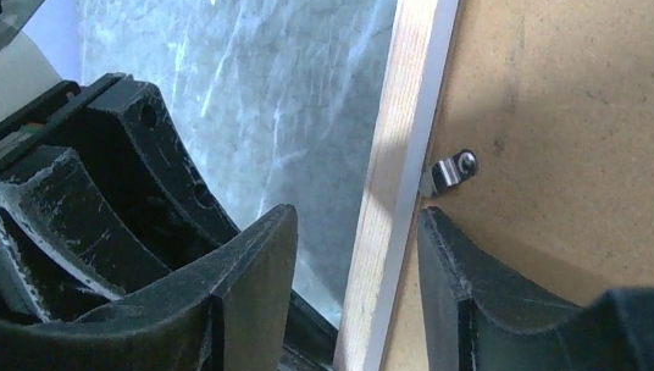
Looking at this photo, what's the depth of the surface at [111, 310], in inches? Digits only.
3
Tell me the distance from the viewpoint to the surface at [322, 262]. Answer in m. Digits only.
0.23
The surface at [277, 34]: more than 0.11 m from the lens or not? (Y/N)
Y
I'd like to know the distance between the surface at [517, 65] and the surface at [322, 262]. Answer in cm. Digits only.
13
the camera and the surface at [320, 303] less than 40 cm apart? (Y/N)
Y
